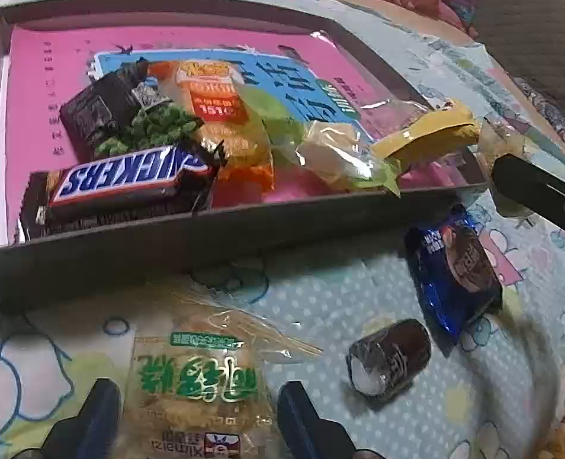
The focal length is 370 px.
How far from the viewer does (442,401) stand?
0.505 ft

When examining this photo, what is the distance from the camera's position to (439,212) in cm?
20.7

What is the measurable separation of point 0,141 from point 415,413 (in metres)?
0.23

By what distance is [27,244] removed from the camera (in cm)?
8.3

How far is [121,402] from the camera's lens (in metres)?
0.10

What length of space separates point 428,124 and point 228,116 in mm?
117

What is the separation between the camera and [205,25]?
279 mm

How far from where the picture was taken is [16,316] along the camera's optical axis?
9.8 centimetres

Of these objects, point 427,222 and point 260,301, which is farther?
point 427,222

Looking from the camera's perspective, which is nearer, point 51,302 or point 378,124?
point 51,302

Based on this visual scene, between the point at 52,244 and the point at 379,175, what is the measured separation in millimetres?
137

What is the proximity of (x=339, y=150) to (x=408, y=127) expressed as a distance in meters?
0.06

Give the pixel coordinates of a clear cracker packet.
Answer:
(194, 397)

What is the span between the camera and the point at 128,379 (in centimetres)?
10.2

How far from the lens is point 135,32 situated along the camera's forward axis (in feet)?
0.78

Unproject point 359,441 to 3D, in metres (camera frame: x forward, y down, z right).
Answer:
(0.126, 0.081, 0.034)

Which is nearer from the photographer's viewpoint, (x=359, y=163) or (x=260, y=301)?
(x=260, y=301)

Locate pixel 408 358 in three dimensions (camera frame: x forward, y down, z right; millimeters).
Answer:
(135, 49, 53)
